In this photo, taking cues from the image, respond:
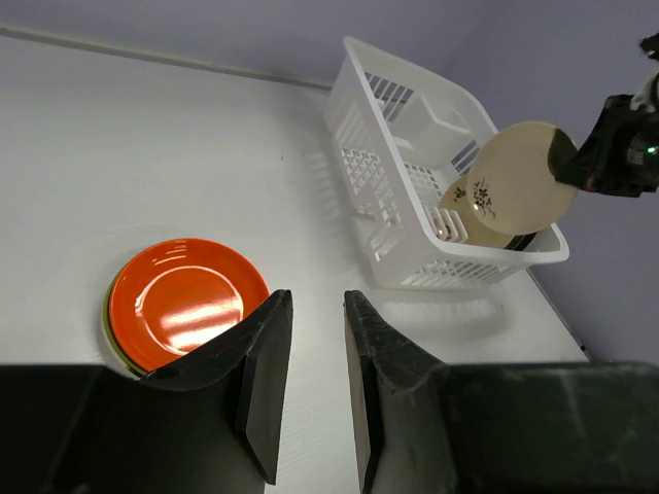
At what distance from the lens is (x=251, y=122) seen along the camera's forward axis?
0.631 m

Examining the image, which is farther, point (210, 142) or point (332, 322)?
point (210, 142)

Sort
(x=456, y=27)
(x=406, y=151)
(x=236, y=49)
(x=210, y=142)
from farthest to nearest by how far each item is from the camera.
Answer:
1. (x=456, y=27)
2. (x=406, y=151)
3. (x=236, y=49)
4. (x=210, y=142)

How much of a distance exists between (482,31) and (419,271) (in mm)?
649

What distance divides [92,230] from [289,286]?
22.0cm

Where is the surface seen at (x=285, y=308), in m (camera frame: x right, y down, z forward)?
(-0.015, 0.018, 0.132)

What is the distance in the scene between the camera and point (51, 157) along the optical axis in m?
0.433

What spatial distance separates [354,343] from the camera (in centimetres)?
9.7

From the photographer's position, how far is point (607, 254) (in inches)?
29.12

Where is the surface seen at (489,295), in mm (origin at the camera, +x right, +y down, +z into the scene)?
(269, 74, 689)

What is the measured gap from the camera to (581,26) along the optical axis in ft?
2.367

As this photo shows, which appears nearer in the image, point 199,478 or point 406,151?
point 199,478

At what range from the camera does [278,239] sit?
20.66 inches

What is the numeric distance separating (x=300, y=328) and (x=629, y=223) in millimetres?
629

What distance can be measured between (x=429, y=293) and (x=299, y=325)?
238mm

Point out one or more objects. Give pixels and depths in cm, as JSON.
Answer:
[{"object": "lime green plate", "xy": [108, 332], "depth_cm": 34.8}]

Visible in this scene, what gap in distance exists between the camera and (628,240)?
711 millimetres

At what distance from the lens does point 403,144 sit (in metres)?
0.752
